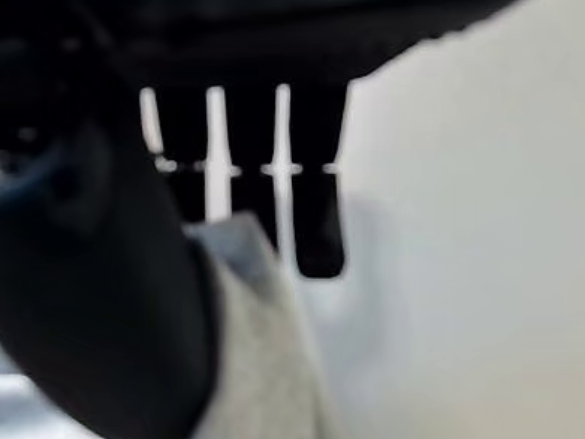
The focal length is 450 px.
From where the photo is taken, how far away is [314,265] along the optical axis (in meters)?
0.142

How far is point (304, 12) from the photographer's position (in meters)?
0.059

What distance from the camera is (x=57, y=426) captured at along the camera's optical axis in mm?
193

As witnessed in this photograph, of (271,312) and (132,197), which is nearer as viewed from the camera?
(132,197)

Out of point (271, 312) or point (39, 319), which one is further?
point (271, 312)

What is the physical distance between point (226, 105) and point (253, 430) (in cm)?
8.8

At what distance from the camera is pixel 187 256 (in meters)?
0.088

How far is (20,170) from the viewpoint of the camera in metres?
0.060

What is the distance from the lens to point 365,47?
0.072 m

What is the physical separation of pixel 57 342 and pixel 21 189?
0.030 meters

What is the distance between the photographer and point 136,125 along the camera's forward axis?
73 millimetres

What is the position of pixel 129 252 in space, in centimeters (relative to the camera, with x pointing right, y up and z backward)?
(-2.7, -0.5, -7.1)

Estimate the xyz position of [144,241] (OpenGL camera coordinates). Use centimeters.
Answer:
(-2.5, -0.4, -7.4)

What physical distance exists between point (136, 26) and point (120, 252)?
3.4 cm

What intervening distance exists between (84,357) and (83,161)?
37 mm

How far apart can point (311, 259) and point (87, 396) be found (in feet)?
0.249

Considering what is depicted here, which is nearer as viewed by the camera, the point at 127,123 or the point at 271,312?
the point at 127,123

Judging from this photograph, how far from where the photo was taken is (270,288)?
0.398 ft

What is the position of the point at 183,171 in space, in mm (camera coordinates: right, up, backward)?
(-34, 15, -137)

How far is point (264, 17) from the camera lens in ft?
0.193

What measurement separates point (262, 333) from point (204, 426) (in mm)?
26
